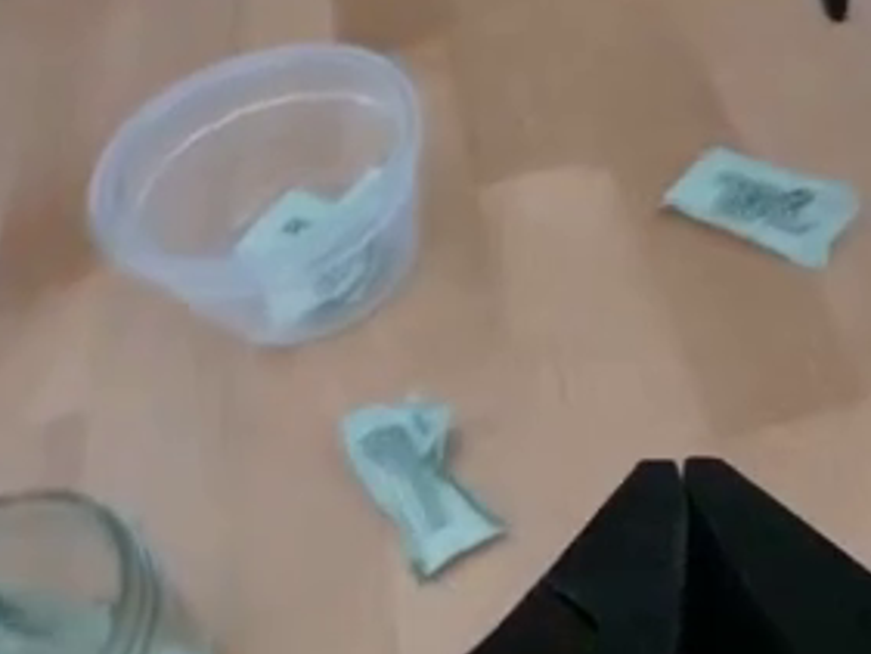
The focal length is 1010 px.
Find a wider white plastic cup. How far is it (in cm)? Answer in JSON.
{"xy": [255, 172], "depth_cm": 35.5}
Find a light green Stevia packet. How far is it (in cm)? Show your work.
Location: (779, 209)
Edges: (691, 167), (838, 232)
Size in the image = √((838 - 691)² + (232 - 167)²) = 161 px
Physical size ≈ 5.6 cm
Distance from the camera = focal length · physical size / size in the image = 1010 · 5.6 / 161 = 35.1 cm
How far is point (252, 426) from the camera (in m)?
0.306
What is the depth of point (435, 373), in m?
0.308
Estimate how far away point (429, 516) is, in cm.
27.1
